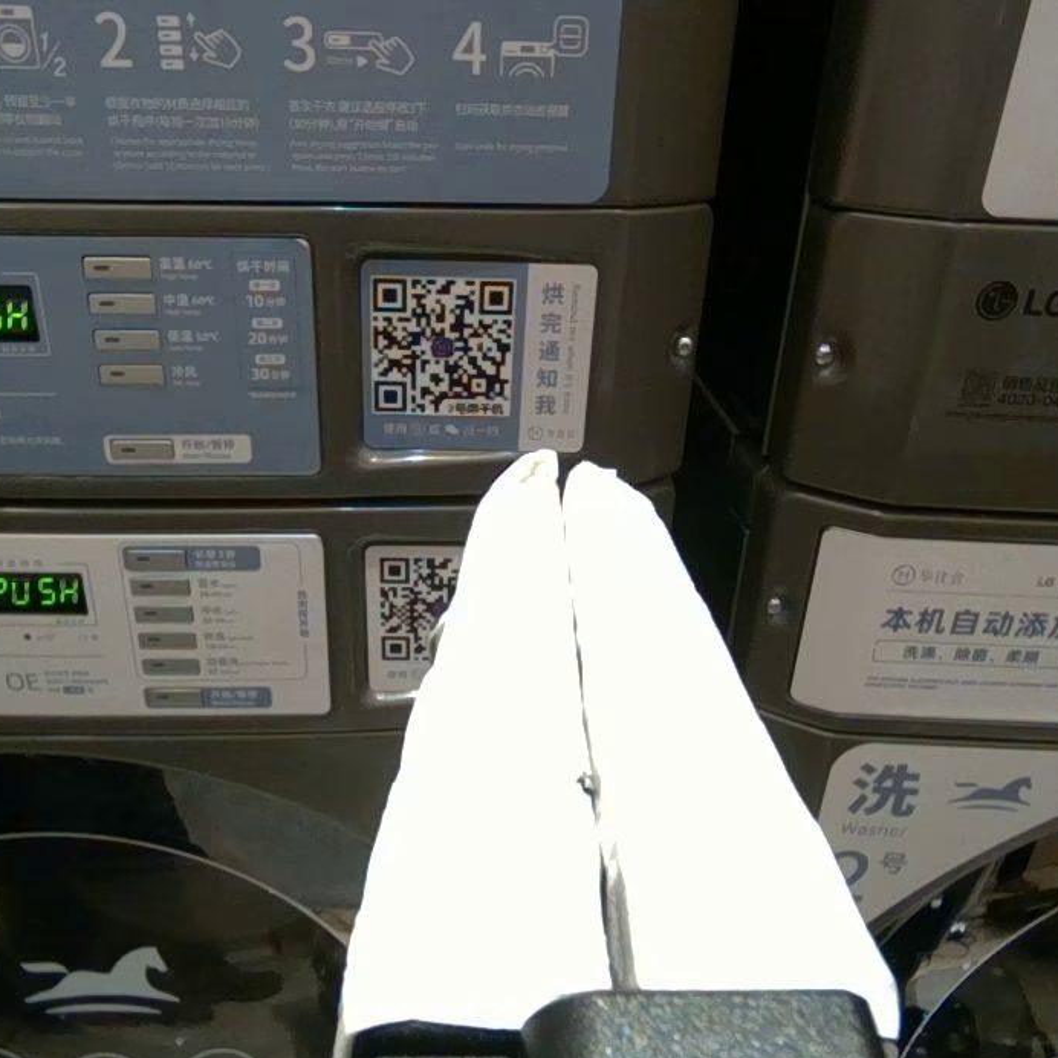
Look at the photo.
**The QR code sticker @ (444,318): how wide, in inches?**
2.4 inches

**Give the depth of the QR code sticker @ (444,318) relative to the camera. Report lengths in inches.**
17.0 inches

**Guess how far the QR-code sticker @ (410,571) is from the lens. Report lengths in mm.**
491 millimetres

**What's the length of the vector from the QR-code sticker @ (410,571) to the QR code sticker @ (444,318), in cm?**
12.4 centimetres

